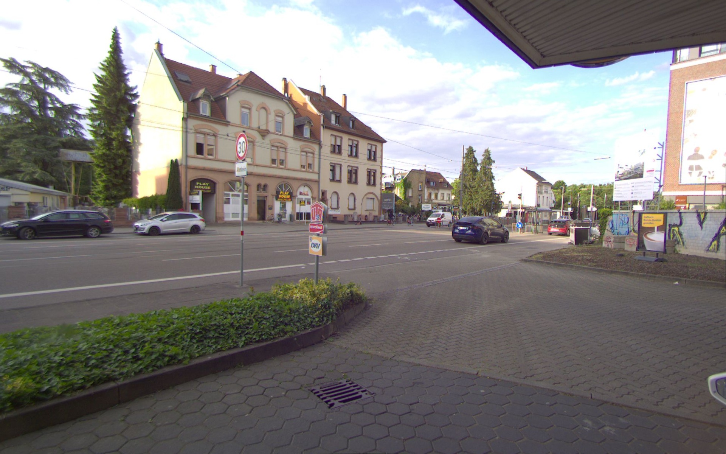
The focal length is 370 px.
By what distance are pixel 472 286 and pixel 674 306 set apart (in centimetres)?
363

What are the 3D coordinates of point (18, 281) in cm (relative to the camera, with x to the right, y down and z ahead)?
(-763, 110, 817)

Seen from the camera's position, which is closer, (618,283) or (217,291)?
(217,291)

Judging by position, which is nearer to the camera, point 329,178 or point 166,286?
point 166,286

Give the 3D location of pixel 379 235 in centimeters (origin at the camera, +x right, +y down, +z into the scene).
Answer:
(92, 39, 2451)

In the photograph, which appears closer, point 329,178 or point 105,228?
point 105,228

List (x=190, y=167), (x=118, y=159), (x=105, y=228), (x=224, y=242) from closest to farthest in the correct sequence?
(x=224, y=242), (x=105, y=228), (x=190, y=167), (x=118, y=159)

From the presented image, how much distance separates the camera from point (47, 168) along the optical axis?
59047 millimetres

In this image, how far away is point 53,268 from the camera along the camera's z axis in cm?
983

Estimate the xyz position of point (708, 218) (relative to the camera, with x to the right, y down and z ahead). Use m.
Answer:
(13.33, -0.43, 14.49)

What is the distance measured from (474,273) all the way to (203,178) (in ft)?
99.4

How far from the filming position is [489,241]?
22.9 meters

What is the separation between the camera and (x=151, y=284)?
8552 mm

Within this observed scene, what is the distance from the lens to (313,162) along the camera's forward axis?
4398cm

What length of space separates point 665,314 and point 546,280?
347 centimetres

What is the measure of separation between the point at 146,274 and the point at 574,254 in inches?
535

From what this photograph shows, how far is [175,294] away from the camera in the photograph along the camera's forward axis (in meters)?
7.21

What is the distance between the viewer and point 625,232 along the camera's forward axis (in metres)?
18.6

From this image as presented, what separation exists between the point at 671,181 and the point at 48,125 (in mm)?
89599

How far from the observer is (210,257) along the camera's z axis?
12808 millimetres

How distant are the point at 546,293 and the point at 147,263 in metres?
10.9

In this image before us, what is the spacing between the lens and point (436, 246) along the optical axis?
19.0 meters

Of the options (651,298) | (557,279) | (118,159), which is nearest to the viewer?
(651,298)
